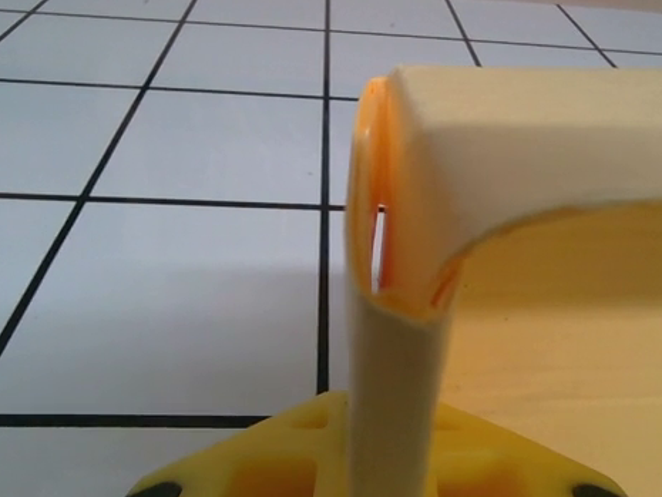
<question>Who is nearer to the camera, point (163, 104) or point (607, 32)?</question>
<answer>Point (163, 104)</answer>
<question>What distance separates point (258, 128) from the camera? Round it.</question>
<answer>Approx. 29 centimetres</answer>
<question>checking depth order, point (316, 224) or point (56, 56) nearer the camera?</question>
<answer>Point (316, 224)</answer>
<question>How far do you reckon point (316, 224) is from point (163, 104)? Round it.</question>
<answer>Approx. 13 centimetres</answer>
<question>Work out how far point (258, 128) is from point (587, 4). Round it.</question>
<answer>Approx. 38 centimetres</answer>
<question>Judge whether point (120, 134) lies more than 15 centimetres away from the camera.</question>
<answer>Yes</answer>
